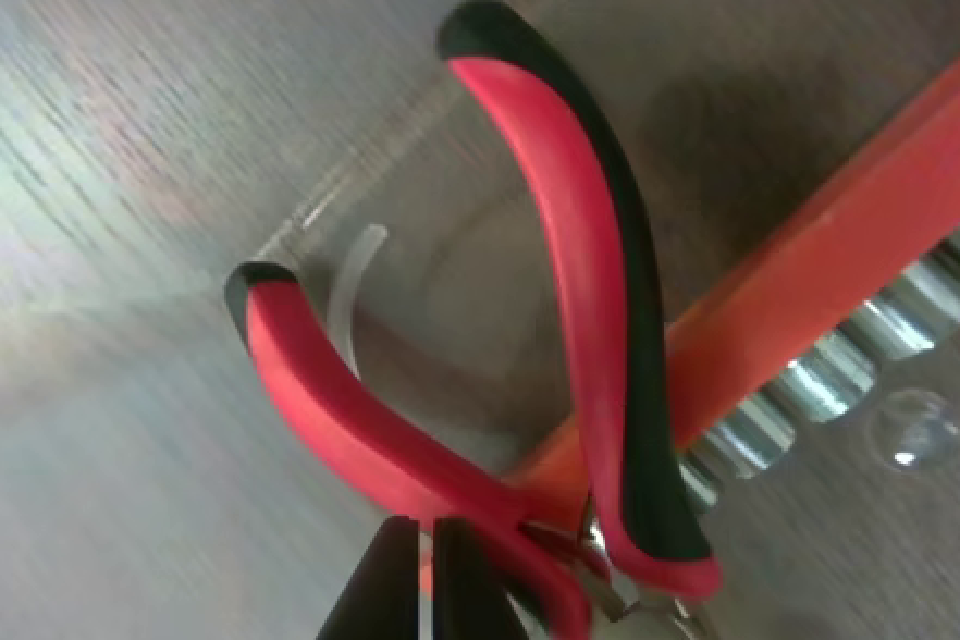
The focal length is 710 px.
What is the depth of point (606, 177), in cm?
8.9
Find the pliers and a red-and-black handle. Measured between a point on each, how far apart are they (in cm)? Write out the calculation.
Pliers: at (419, 480), depth ≈ 10.4 cm
Red-and-black handle: at (510, 68), depth ≈ 9.2 cm
Offset in the image plane ≈ 5.8 cm
Depth offset = 10.4 - 9.2 = 1.2 cm
Straight-line distance = sqrt(offset in the image plane^2 + depth offset^2) = sqrt(5.8^2 + 1.2^2) = 5.9 cm
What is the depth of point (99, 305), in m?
0.158
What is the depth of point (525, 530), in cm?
10.4
